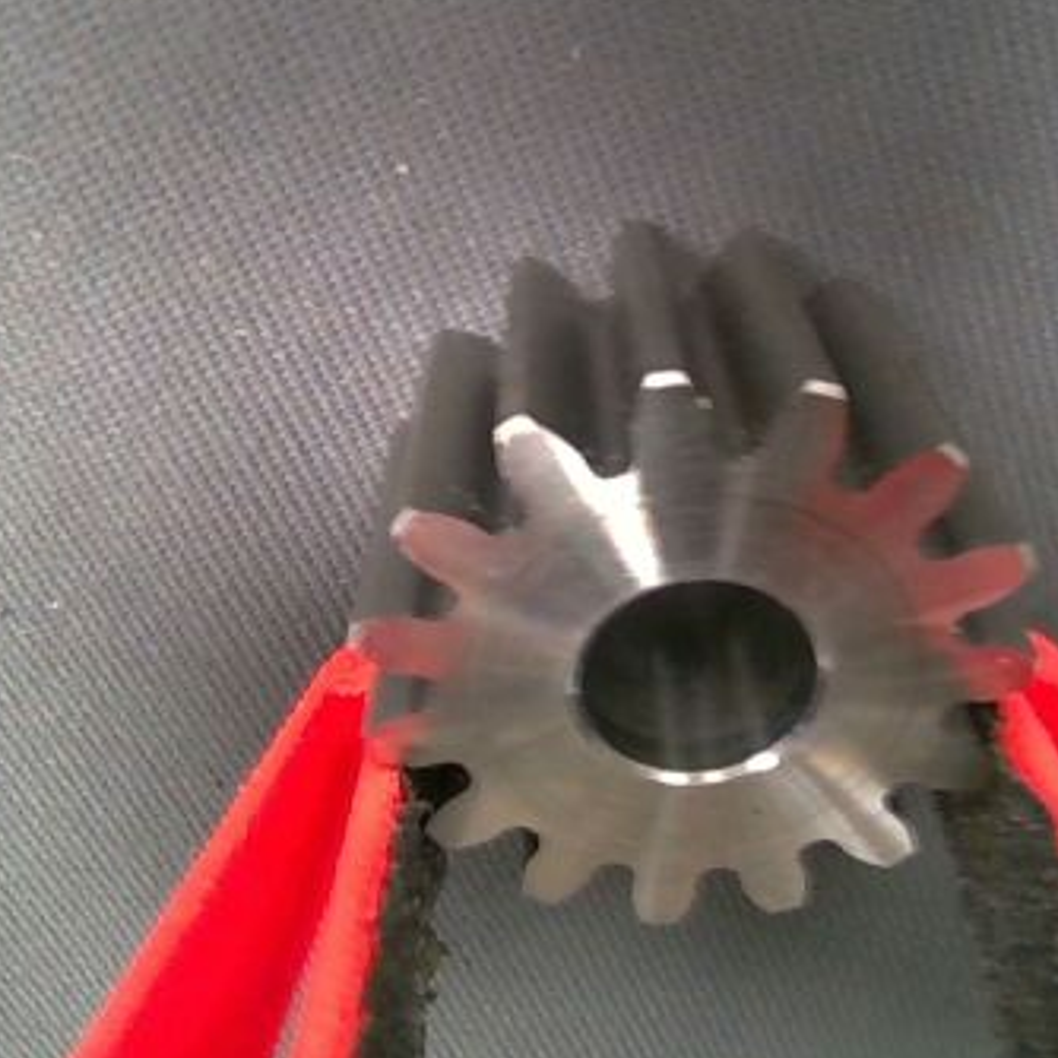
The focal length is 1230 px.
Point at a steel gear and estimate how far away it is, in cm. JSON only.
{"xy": [685, 673], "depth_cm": 8.3}
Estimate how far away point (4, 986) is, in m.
0.120
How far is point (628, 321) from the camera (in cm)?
7.9
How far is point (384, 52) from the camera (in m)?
0.083
